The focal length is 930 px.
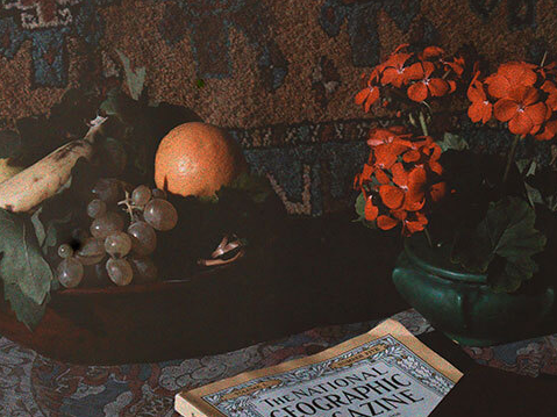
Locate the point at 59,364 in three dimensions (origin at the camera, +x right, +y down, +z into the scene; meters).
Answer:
(-0.21, 0.15, 0.88)

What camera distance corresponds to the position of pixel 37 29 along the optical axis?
1.33m

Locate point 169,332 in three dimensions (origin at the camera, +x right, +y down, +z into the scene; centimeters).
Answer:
(-10, 11, 82)

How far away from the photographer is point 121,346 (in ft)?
2.69

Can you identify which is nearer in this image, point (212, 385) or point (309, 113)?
point (212, 385)

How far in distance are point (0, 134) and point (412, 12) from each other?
698 mm

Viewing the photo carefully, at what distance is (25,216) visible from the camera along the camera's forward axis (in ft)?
2.72

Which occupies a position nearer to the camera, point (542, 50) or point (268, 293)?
point (268, 293)

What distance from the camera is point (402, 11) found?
1.38 m

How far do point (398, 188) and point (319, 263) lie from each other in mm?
240

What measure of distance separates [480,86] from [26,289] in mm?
440

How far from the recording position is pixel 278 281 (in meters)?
0.93

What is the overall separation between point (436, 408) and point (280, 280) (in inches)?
10.7

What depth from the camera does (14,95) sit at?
1360mm

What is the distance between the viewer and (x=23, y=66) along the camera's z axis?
4.41 ft

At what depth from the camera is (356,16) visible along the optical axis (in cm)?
137

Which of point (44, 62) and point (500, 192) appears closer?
point (500, 192)

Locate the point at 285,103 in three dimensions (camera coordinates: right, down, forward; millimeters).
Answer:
(10, -154, 1405)

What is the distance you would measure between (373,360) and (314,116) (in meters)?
0.65

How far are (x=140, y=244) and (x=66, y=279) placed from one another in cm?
7

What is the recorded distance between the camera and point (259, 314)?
0.89m
